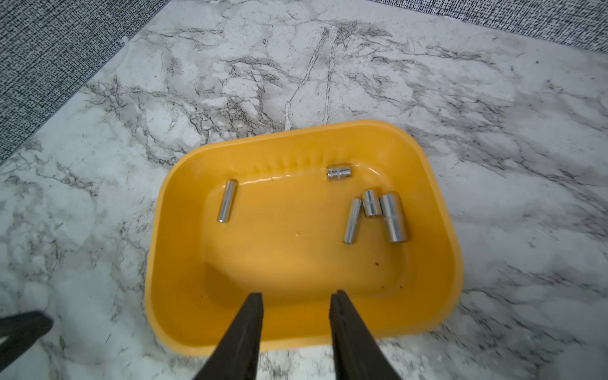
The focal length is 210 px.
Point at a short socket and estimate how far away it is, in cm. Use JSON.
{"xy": [339, 173], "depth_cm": 24.0}
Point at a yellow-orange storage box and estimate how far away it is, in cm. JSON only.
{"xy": [165, 230], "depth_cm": 19.3}
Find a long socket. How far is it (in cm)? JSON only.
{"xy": [226, 205], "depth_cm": 24.4}
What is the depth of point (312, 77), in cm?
31.8
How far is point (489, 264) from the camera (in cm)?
20.6
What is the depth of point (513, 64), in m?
0.286
